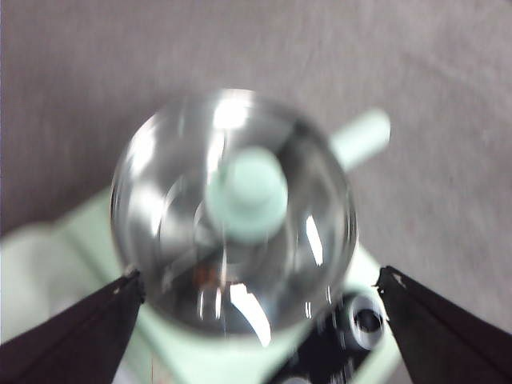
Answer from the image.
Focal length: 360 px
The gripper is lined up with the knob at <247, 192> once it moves 0.9 centimeters left and 0.2 centimeters up.
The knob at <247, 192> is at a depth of 19.6 centimeters.
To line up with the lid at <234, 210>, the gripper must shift left.
